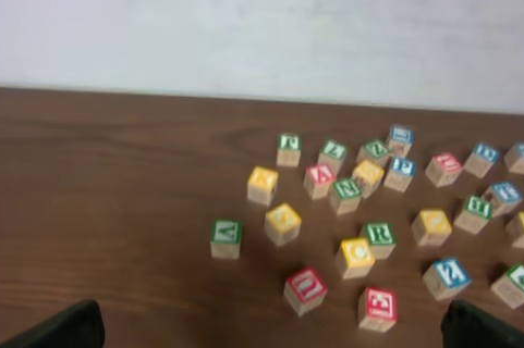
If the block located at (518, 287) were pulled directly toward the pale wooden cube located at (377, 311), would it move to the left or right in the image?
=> left
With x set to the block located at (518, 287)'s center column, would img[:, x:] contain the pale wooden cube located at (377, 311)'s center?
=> no
